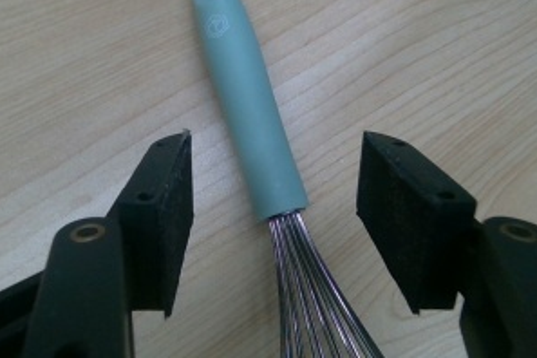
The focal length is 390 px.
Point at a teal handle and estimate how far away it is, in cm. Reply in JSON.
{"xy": [228, 37], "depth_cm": 16.5}
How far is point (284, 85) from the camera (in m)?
0.19
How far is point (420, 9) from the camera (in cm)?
19.7
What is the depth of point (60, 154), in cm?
17.5
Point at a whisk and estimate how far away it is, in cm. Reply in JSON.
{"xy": [320, 326], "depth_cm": 14.3}
